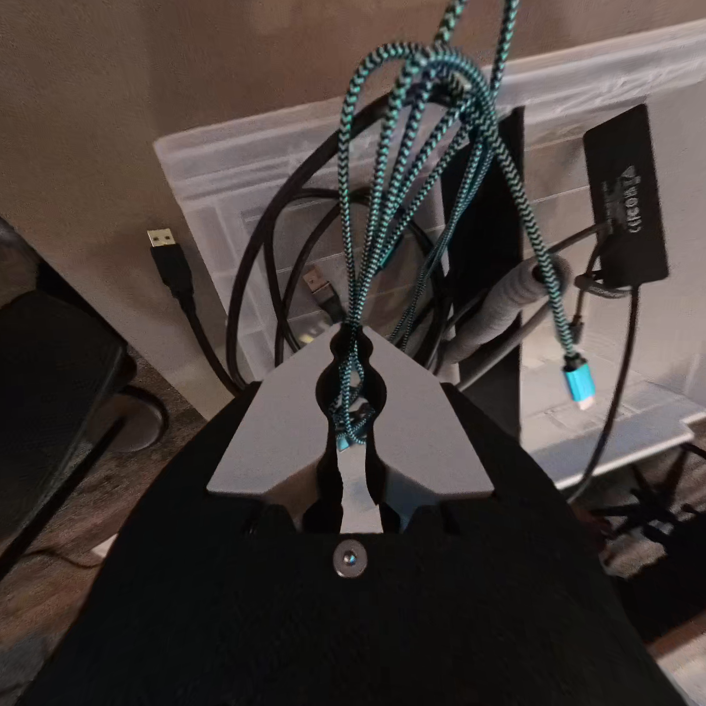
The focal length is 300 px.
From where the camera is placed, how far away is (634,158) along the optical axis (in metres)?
0.184

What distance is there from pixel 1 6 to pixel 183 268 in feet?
0.429

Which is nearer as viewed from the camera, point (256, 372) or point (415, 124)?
point (415, 124)

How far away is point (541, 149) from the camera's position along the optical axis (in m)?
0.206

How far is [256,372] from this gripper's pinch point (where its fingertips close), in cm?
10.6

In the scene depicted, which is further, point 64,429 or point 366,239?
point 64,429

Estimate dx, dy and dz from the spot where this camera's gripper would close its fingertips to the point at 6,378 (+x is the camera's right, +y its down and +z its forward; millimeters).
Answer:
(-234, 31, 47)

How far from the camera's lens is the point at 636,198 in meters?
0.185

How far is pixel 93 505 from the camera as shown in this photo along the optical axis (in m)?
1.037

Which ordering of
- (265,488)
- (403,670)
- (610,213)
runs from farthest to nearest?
(610,213) > (265,488) > (403,670)

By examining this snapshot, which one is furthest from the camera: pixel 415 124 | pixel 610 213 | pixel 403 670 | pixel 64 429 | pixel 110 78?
pixel 64 429

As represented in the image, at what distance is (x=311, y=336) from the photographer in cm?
22.3

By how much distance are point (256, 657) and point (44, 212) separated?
233 millimetres

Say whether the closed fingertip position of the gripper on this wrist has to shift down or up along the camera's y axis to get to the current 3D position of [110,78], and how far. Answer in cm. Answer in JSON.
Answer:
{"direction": "up", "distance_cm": 12.5}

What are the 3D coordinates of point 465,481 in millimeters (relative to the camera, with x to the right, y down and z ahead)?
(25, 29, 67)

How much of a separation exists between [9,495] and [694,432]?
257.3 centimetres

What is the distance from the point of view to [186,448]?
75mm

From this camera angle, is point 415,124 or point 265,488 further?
point 415,124

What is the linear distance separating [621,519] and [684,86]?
2.281 meters

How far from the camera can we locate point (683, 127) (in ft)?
0.567

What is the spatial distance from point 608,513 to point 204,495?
2.168m

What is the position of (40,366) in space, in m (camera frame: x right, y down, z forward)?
(-0.215, 0.009, 0.203)

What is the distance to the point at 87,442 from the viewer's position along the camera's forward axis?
0.935 meters

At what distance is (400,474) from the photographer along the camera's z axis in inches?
2.67

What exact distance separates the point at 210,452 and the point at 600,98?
22.9cm

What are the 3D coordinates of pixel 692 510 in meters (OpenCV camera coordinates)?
(1.496, 0.696, 1.305)

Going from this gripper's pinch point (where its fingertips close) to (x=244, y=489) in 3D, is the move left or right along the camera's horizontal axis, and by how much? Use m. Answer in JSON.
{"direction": "left", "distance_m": 0.023}
